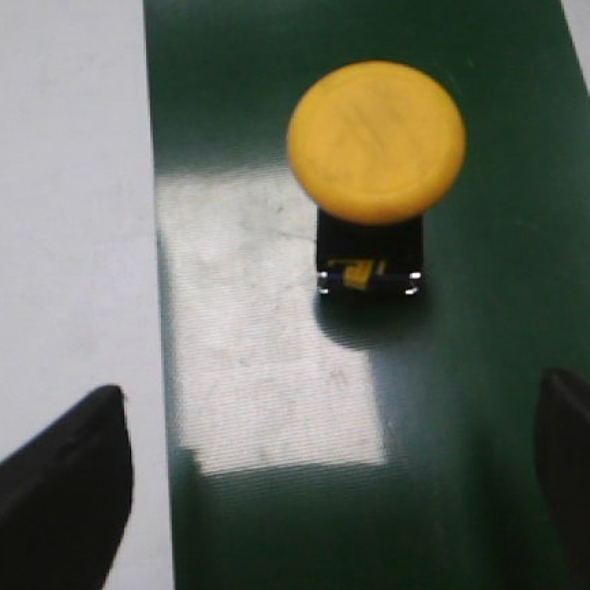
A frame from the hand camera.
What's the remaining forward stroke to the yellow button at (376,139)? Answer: 3 centimetres.
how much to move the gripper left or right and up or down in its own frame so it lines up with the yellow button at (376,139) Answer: Right by 1 centimetre, up by 4 centimetres.
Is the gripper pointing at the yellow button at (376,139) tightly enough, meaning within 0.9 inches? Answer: No.
